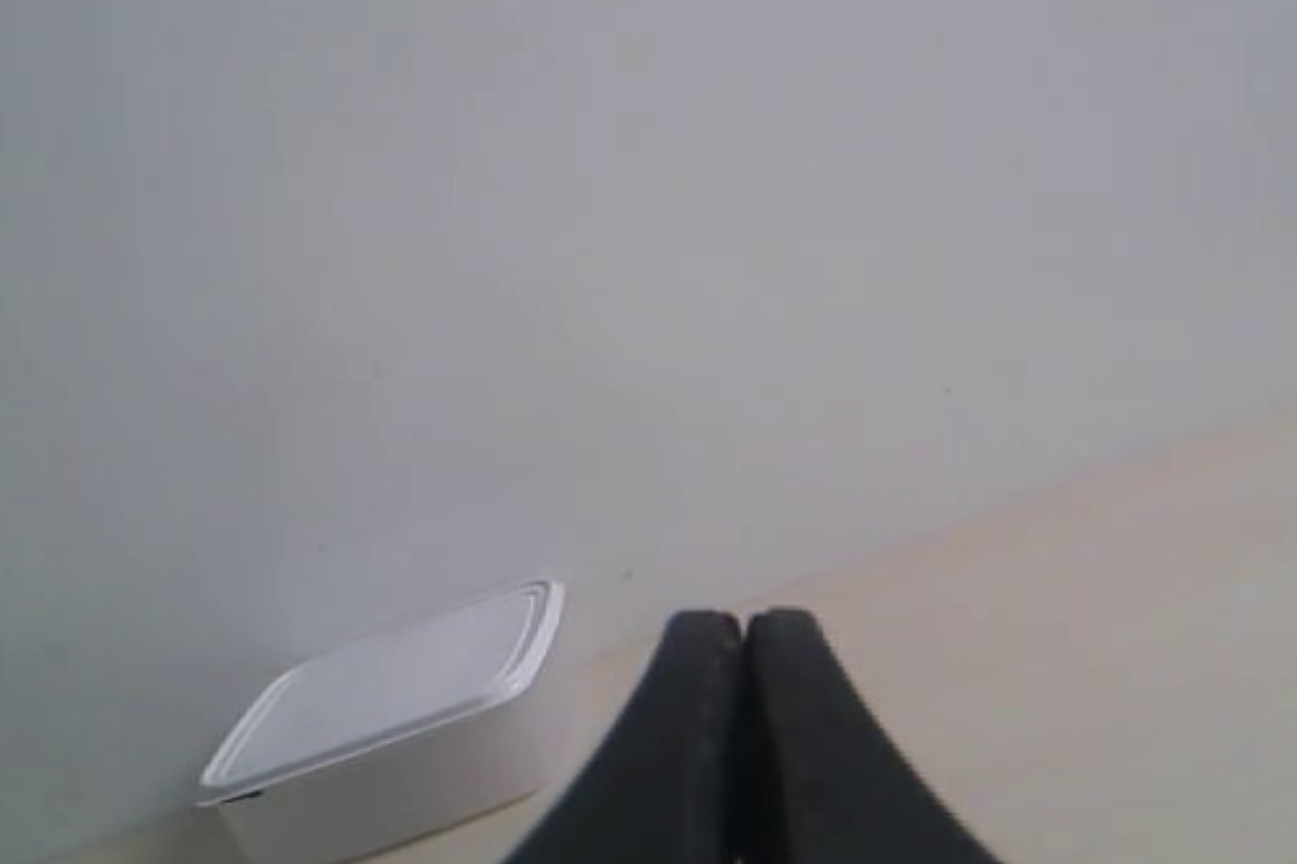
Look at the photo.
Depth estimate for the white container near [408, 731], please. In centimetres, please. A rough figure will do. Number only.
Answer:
62
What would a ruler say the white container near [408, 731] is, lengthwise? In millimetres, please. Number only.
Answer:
187
